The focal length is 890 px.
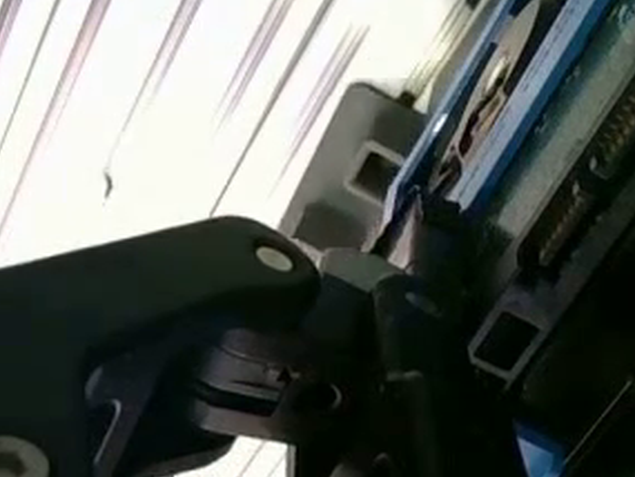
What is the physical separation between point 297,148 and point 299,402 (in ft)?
1.33

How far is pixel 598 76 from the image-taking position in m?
0.13

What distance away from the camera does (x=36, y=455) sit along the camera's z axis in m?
0.07

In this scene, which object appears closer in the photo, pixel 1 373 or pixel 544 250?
pixel 1 373

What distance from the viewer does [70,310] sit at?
9.0 centimetres

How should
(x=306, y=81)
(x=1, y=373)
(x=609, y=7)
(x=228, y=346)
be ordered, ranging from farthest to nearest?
(x=306, y=81) > (x=609, y=7) > (x=228, y=346) > (x=1, y=373)

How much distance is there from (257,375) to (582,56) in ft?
0.25

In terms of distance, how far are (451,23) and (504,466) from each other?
0.40 m

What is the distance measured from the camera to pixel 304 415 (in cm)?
11.2

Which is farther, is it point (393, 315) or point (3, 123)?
point (3, 123)

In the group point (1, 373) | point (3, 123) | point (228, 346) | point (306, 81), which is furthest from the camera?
point (3, 123)

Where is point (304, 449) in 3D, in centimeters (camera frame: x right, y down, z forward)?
(-0.2, 2.7, 11.1)

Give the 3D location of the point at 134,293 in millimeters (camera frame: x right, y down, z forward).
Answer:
(-19, 6, 96)

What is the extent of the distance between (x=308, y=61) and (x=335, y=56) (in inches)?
0.58

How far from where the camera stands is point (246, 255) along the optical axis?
110 mm

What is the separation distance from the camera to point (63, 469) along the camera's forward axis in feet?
0.24

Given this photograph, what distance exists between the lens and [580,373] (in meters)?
0.12

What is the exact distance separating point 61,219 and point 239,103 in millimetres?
137

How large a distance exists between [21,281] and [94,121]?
0.45 m

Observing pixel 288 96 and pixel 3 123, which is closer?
pixel 288 96

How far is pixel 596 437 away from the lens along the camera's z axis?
12.4 centimetres

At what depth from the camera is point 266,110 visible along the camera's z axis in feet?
1.66

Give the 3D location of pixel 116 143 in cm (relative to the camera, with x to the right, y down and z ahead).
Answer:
(-11.1, -5.2, 53.1)
